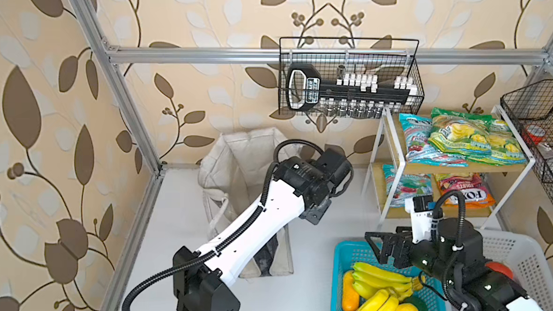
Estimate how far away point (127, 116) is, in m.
1.070
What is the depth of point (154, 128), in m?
1.146
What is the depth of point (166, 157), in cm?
124.6
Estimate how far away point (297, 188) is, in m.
0.552
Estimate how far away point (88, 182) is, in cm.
89.5
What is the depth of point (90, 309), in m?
0.909
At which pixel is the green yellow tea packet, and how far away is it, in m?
(453, 132), 0.757 m
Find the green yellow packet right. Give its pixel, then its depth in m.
(505, 148), 0.762 m
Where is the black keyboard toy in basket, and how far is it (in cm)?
(352, 92), 84.5 cm
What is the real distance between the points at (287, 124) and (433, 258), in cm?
66.8
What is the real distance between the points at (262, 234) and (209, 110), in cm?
69.2
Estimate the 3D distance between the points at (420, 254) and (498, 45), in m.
0.667
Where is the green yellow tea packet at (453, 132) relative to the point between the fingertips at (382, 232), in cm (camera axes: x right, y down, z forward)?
15.3, -22.0, -1.5
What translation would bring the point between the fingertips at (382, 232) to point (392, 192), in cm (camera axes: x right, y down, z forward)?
3.4, -9.1, 4.0
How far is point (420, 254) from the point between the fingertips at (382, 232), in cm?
12.5
